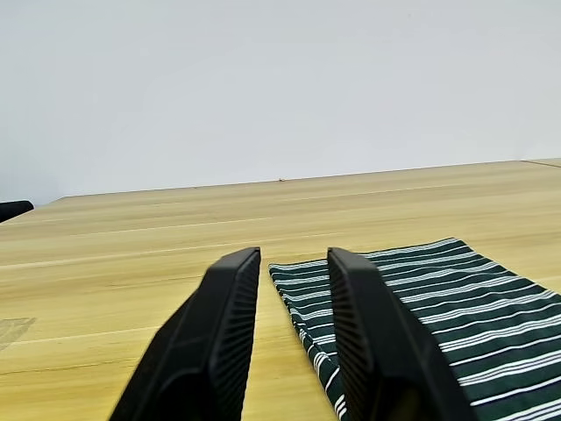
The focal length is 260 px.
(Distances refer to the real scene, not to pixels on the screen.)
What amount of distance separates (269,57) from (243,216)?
431 millimetres

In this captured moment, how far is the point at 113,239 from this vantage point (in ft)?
1.556

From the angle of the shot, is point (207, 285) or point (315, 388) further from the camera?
point (315, 388)

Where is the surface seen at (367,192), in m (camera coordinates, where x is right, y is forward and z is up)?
(0.204, 0.653, 0.090)

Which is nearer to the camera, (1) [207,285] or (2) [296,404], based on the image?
(1) [207,285]

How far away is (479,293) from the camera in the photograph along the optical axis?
278 millimetres

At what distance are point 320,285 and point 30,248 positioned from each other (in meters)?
0.494

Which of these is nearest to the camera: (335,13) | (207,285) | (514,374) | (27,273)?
(207,285)

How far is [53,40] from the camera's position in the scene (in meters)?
0.620

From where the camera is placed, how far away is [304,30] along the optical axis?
65.5 cm

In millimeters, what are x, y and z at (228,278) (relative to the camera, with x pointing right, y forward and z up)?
(-15, 71, -13)

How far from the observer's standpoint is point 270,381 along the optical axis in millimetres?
215

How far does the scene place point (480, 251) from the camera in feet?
1.233

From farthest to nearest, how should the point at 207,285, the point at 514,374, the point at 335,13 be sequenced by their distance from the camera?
1. the point at 335,13
2. the point at 514,374
3. the point at 207,285

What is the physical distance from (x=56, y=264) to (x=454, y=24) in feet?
3.320

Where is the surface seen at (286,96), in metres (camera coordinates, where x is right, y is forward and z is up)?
(0.003, 0.717, 0.359)

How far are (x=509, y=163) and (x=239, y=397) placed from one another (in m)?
1.133

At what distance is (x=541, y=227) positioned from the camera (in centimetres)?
43.9

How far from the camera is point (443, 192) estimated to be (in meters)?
0.632

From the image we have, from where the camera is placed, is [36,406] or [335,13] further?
[335,13]

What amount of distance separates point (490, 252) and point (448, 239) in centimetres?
5.3

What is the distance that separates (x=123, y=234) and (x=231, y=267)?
1.643ft

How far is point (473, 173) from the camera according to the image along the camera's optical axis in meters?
0.775
